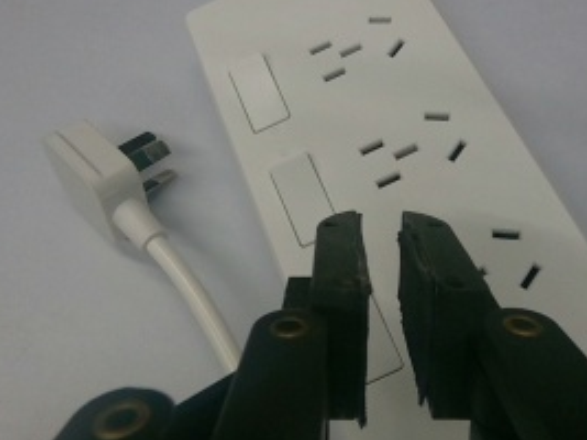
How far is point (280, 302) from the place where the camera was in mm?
169

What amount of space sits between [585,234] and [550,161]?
1.11 inches

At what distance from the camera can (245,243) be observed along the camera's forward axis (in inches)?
7.06

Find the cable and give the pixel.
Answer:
(185, 291)

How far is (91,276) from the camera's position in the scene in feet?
0.622

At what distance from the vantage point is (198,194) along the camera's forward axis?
19.0 cm

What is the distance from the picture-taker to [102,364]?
0.581 ft

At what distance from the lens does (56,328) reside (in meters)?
0.186

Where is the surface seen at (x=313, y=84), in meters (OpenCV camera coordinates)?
(0.007, -0.046, 0.165)

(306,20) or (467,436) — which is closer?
(467,436)

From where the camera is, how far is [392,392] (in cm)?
12.2

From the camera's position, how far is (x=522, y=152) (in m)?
0.140

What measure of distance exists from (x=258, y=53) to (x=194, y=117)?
0.146 feet

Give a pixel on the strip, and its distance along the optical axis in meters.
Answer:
[401, 126], 0.152 meters

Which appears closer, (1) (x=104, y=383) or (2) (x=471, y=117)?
(2) (x=471, y=117)

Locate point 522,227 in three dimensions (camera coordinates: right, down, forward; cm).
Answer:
(6.6, 0.2, 13.3)

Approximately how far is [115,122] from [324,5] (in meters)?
0.101

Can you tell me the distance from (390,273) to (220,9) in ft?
0.402

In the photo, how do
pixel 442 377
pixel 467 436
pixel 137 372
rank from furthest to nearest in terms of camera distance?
pixel 137 372 > pixel 467 436 > pixel 442 377
